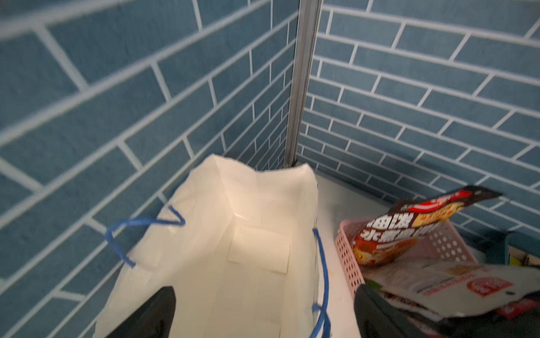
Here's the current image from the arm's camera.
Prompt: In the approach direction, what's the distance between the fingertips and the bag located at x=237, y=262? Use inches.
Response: It's 10.7 in.

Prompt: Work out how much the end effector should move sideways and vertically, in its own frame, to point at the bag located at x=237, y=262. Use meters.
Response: Shift 0.066 m to the left and 0.291 m down.

